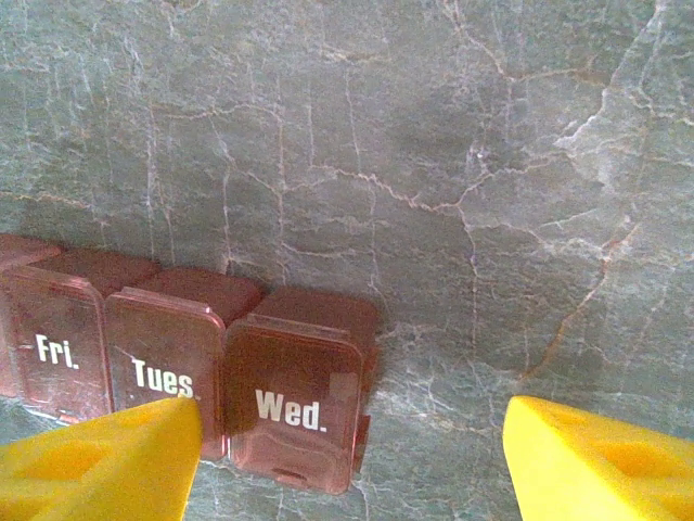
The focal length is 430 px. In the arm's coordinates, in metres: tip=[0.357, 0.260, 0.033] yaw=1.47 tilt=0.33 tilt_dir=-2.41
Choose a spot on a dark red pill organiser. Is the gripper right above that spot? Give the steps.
Dark red pill organiser: pixel (301, 352)
Going straight down, the gripper lands at: (353, 416)
Error right in the image ≈ -0.007 m
Error up in the image ≈ 0.019 m
Image right, in the arm's axes = (cos(yaw), sin(yaw)) = (cos(1.47), sin(1.47)) = (0.101, 0.995)
Image up, in the arm's axes = (-sin(yaw), cos(yaw)) = (-0.995, 0.101)
Move = error right * image right + error up * image up = -0.007 * (0.101, 0.995) + 0.019 * (-0.995, 0.101) = (-0.020, -0.005) m
Goal = tip + move = (0.357, 0.260) + (-0.020, -0.005) = (0.337, 0.255) m
Distance to move = sqrt((-0.020)^2 + (-0.005)^2) = 0.021 m
Lined up (within 0.02 m)? 0.021 >= 0.02, so no
